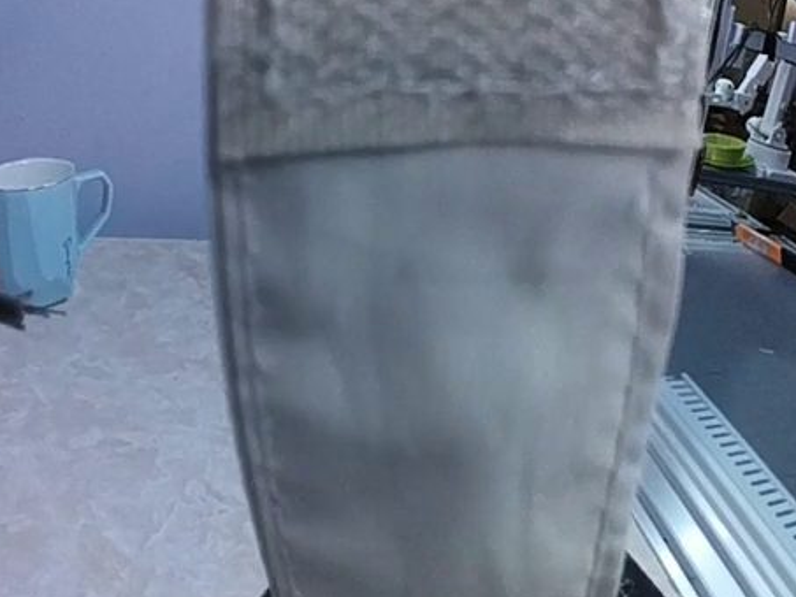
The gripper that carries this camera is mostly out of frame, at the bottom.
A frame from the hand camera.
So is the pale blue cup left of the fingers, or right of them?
left

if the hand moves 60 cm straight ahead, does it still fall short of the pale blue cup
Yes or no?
no

